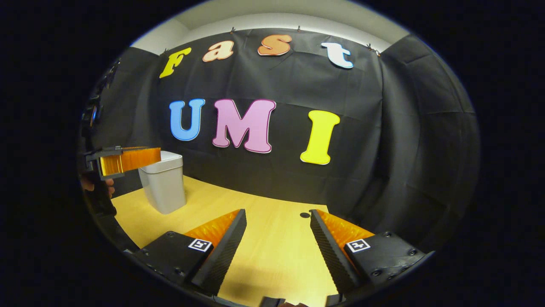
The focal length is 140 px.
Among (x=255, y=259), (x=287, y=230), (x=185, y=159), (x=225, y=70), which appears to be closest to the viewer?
(x=255, y=259)

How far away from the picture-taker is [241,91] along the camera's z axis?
0.67 m

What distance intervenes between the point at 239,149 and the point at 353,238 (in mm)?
762

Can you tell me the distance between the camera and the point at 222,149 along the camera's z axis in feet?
2.60

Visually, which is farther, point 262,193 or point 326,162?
point 262,193

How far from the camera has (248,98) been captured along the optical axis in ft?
2.23

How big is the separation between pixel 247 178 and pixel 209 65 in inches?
35.97

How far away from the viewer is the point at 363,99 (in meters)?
0.57

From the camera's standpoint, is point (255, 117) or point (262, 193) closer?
point (255, 117)

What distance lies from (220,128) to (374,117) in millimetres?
909

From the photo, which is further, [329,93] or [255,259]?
[329,93]

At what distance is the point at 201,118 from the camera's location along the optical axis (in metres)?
0.75

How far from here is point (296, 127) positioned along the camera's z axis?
0.68 m

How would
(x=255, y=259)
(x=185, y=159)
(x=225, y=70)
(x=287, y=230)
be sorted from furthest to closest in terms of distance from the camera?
(x=185, y=159) → (x=225, y=70) → (x=287, y=230) → (x=255, y=259)

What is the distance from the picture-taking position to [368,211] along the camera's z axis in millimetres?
613

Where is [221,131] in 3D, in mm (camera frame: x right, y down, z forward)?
(-313, -173, 753)

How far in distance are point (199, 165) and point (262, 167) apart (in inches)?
18.38

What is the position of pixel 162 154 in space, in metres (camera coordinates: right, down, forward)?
(-0.592, -0.014, 0.537)

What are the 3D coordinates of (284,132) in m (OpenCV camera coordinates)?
(0.054, -0.145, 0.701)

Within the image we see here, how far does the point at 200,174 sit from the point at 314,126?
0.84 m

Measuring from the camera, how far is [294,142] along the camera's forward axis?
70.8 centimetres

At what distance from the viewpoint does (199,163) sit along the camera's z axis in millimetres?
853

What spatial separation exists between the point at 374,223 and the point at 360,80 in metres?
0.92
